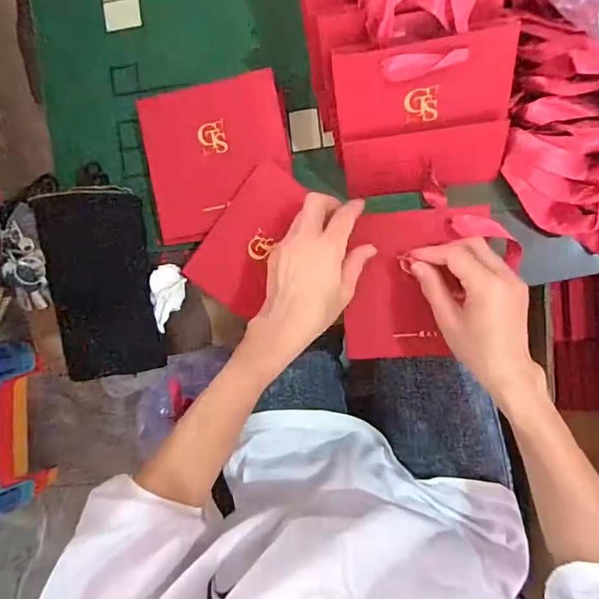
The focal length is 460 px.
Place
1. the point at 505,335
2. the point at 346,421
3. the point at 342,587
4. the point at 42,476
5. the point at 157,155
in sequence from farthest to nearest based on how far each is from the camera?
the point at 42,476 > the point at 346,421 > the point at 157,155 > the point at 505,335 > the point at 342,587

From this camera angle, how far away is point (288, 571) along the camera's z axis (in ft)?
1.096

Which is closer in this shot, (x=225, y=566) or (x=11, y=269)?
(x=225, y=566)

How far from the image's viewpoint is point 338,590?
0.317 meters

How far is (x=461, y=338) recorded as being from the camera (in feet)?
1.256

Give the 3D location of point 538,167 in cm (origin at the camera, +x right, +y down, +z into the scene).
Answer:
(21.5, -11.9, 41.4)

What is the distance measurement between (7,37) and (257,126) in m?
0.317

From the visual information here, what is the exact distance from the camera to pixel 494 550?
49.0 cm

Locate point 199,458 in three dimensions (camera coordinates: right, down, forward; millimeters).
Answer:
(-86, 136, 393)

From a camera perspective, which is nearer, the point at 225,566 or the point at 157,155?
the point at 225,566

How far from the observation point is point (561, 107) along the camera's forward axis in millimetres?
394

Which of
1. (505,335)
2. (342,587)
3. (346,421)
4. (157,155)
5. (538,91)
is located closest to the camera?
(342,587)

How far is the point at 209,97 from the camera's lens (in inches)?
17.66

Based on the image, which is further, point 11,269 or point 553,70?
point 11,269

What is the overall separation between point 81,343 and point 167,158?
0.711 feet

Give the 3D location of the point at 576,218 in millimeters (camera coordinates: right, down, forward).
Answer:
(256, -75, 427)

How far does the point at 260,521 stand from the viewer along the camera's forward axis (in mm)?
409

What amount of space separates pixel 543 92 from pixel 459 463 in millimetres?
372

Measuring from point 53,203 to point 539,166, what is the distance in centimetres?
47.6

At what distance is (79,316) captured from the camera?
0.496 metres

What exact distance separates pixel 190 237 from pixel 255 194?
0.079 meters

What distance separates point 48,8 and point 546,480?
661 millimetres

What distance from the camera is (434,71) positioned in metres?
0.360
